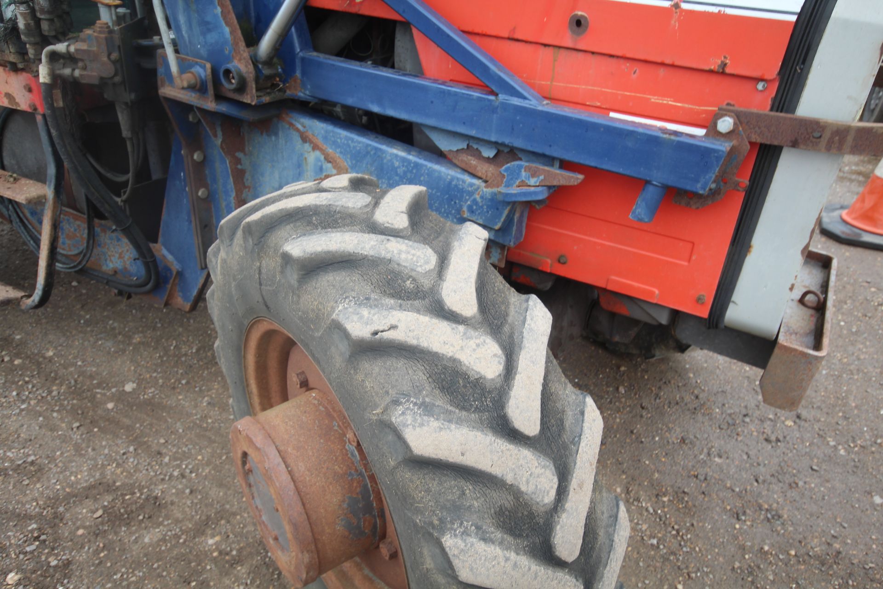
Does the width of the rusty metal plate at pixel (x=801, y=335) exceed 0.2 meters? Return a boolean.
False

how long the rusty mounting bracket at pixel (x=728, y=163) is? (Unit: m)
0.16 meters.

What's the spatial distance between the rusty metal plate at pixel (x=801, y=335) and the rusty mounting bracket at pixel (x=728, y=163)? (Unit: m)
0.44 meters.

Checking: how far is the blue steel bracket at pixel (x=517, y=124) from my camera right now? (Unit: m)
1.60 meters.

